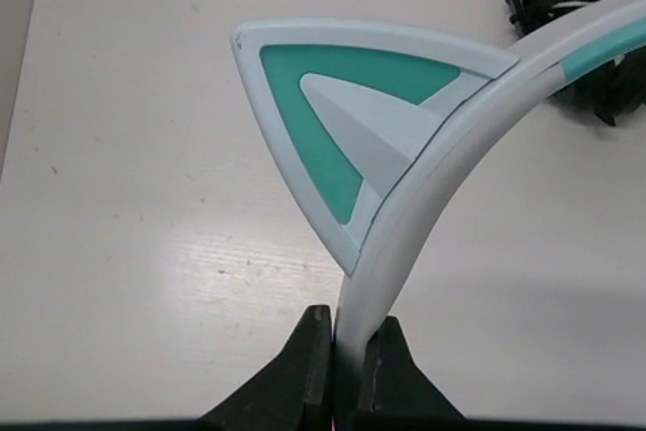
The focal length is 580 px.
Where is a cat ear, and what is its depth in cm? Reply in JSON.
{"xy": [351, 97], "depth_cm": 10.6}
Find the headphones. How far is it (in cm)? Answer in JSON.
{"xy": [614, 89], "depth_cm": 49.9}
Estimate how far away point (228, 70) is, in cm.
55.2
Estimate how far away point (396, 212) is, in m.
0.113
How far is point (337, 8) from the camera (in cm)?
56.3
